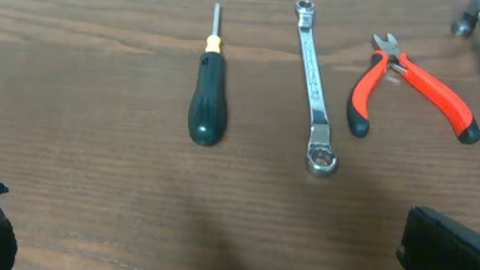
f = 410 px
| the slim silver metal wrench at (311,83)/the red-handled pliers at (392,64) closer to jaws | The slim silver metal wrench. |
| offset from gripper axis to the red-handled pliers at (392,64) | Right 14.1 cm; down 3.7 cm. |
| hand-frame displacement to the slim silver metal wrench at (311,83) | Right 7.6 cm; down 4.5 cm; forward 19.9 cm. |
